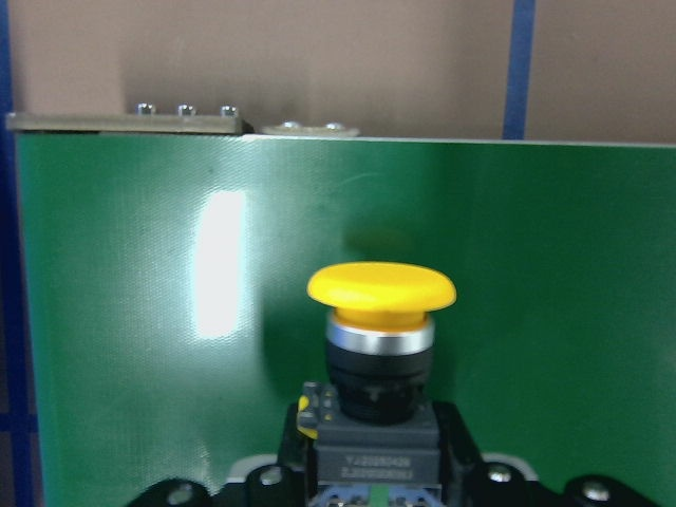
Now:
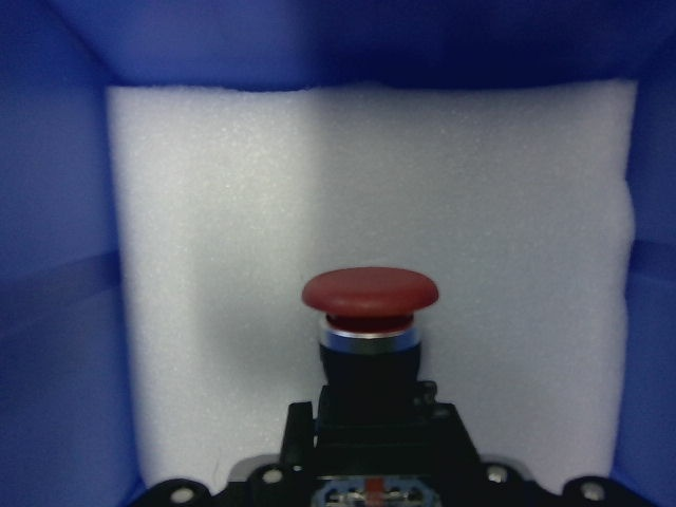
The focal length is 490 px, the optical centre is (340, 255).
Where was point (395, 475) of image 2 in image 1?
on the gripper
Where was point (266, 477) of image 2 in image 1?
on the gripper
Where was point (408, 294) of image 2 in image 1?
moved
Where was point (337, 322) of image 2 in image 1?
moved
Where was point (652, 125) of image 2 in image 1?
out of view
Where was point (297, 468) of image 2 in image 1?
on the gripper
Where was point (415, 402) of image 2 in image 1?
moved
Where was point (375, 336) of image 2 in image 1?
moved
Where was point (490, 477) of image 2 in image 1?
on the gripper
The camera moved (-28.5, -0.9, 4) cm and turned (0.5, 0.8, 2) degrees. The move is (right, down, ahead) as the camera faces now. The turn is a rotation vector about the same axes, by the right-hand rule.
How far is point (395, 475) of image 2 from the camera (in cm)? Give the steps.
Match in image 1: it moves with the camera, so can't triangulate
Depth ≈ 11.3 cm
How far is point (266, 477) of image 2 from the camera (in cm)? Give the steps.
Match in image 1: it moves with the camera, so can't triangulate
Depth ≈ 10.7 cm
